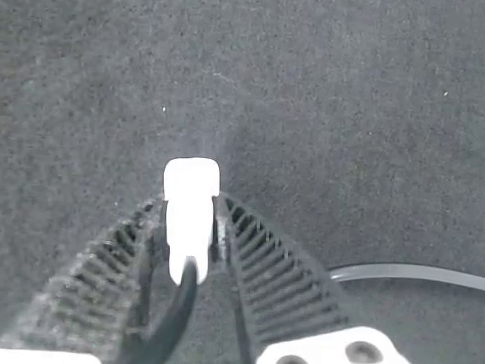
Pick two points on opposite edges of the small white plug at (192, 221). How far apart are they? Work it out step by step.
Real size ≈ 1.3 cm
Opposite edges: (166, 221), (212, 221)
Apparent size = 212 - 166 = 46 px
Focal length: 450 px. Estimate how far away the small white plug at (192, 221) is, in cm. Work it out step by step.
Distance from the camera = focal length * real size / apparent size = 450 * 1.3 / 46 = 12.7 cm
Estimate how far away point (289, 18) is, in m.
0.170
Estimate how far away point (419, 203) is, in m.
0.173
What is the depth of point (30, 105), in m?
0.157
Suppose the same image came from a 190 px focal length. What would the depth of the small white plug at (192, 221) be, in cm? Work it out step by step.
Distance from the camera = focal length * real size / apparent size = 190 * 1.3 / 46 = 5.4 cm
